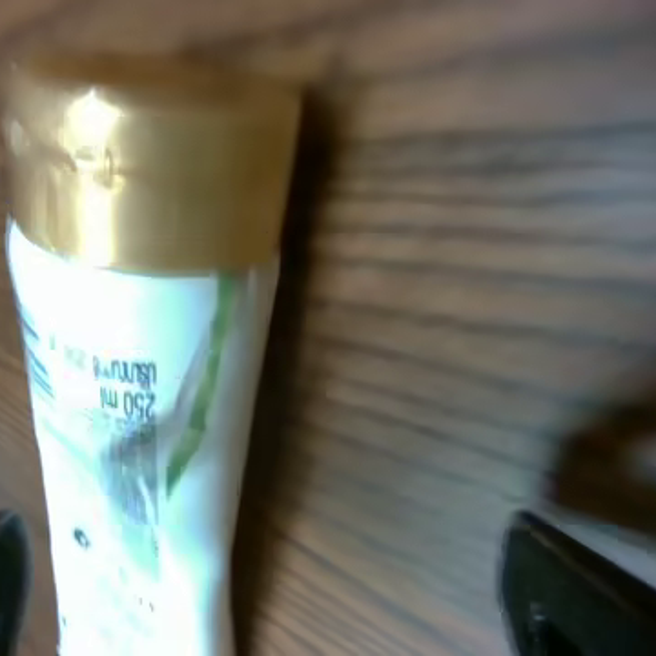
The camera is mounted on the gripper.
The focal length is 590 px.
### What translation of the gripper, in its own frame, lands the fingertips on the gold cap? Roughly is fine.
It needs 0.01m left, 0.06m up and 0.01m forward.

